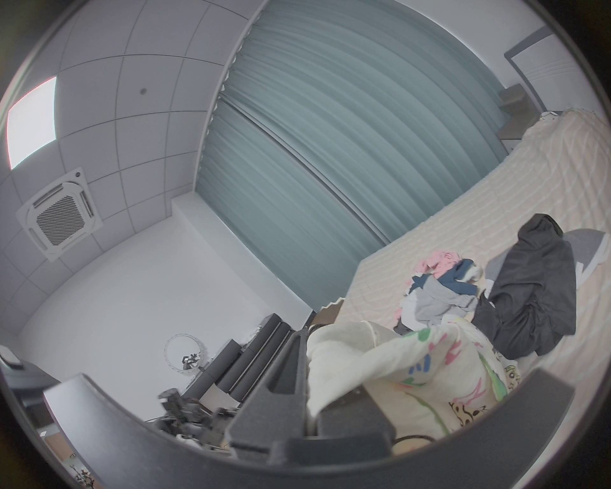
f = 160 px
**Which is closest to the camera between point (235,132) and point (306,92)?
A. point (235,132)
B. point (306,92)**
B

**Which is closest to the camera between point (173,359) and point (293,300)?
A. point (173,359)
B. point (293,300)**
A

**Which is closest to the camera between point (308,142) and point (295,316)?
A. point (308,142)
B. point (295,316)**
A

**Determine whether point (309,306) is located at a distance greater than 3.3 m from the camera.
A. No
B. Yes**
A

**Next, the distance between point (173,359) and point (309,306).
A. 8.59 m
B. 5.33 m
C. 3.31 m
D. 2.05 m**
D

